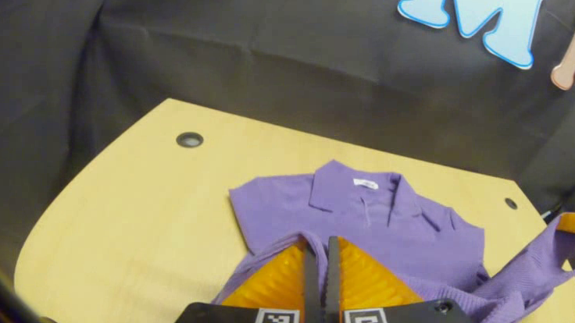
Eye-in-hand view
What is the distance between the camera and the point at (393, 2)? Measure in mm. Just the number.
429
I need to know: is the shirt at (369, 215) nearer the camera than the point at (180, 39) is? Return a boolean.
true
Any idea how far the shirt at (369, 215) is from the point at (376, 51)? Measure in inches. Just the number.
16.6
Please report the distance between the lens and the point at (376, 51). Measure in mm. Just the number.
507
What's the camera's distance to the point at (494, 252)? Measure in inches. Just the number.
14.5
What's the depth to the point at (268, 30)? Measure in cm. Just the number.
53.9
